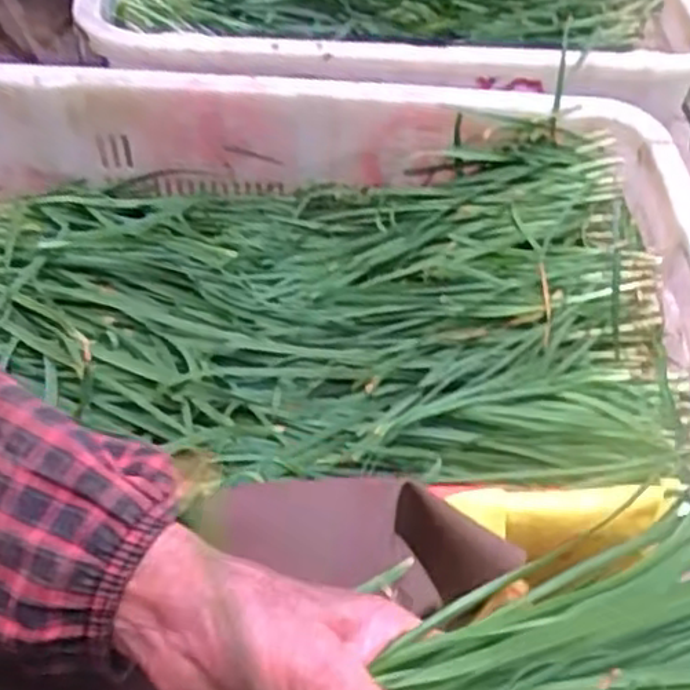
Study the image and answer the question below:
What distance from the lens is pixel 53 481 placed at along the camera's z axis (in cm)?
36.4

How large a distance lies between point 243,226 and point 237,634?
56.8 cm

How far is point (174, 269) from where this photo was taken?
798 mm

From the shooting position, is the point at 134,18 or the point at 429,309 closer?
the point at 429,309

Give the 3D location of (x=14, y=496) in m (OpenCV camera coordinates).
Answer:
(-0.131, 0.062, 0.366)

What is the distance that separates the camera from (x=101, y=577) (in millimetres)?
354

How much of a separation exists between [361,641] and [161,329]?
1.442 ft

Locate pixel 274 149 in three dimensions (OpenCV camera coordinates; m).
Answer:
(-0.063, -0.182, 0.859)

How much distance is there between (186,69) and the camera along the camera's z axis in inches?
33.60

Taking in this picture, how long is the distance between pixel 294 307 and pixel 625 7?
56.5cm

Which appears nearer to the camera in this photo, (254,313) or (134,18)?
(254,313)

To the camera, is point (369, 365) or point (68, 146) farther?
point (68, 146)

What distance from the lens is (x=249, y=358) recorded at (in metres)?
0.72

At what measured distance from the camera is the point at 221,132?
33.66 inches

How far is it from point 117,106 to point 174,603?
0.60m

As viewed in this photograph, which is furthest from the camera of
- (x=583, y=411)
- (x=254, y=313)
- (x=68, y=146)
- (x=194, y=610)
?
(x=68, y=146)

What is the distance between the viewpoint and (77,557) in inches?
13.95

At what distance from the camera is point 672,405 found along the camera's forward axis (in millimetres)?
689

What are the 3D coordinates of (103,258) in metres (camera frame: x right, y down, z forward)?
(-0.203, -0.072, 0.794)

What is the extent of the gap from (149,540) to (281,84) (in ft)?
1.91

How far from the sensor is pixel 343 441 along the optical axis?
2.219 feet

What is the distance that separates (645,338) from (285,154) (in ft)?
1.25

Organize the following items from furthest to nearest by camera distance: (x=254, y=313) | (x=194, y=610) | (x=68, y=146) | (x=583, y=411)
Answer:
(x=68, y=146), (x=254, y=313), (x=583, y=411), (x=194, y=610)
